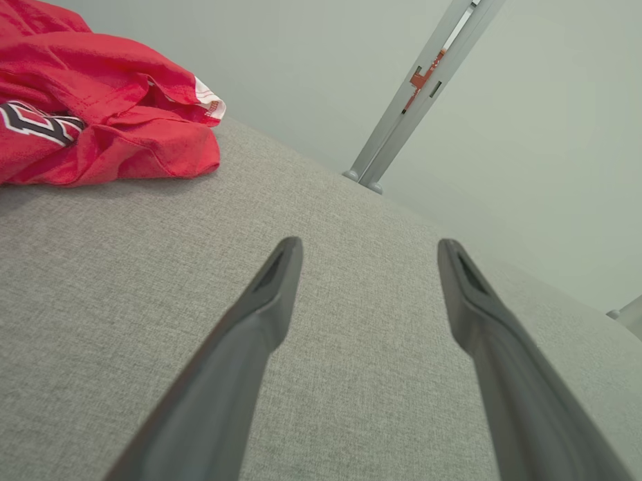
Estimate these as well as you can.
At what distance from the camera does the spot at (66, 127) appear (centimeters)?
Around 21.8 centimeters.
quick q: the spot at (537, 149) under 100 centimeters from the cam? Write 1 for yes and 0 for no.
1
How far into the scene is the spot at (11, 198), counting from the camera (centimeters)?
Estimated at 21.0 centimeters.
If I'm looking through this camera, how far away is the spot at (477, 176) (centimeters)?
76.1 centimeters, roughly.
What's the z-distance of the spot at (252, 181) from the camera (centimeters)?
Approximately 32.7 centimeters.
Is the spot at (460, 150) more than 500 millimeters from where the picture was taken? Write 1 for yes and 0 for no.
1
